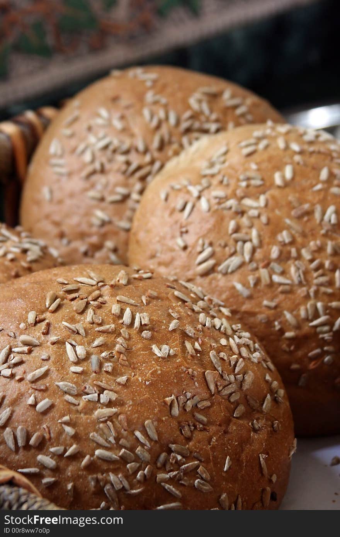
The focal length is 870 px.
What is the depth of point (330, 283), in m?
0.444
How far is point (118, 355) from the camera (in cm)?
38.5
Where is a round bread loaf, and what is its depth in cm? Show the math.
Location: (122, 152)
Edges: (29, 230), (212, 77)
Span in the image = √((212 - 29)² + (230 - 77)²) = 239 px
Physical span ≈ 14.5 cm
Distance = focal length × physical span / span in the image = 870 × 14.5 / 239 = 52.8 cm
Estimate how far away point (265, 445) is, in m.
0.397
